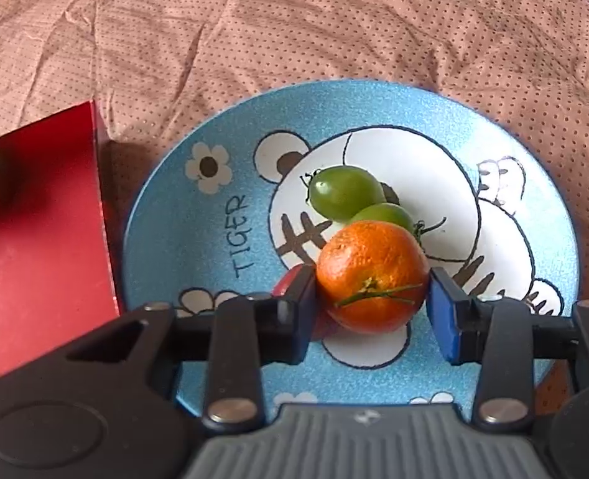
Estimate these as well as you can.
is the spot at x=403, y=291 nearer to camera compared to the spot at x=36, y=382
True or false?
False
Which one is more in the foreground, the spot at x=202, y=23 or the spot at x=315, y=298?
The spot at x=315, y=298
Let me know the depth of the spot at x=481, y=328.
98 mm
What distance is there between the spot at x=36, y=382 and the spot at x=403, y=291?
102 mm
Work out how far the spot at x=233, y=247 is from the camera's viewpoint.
230 mm
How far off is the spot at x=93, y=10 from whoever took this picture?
373 mm
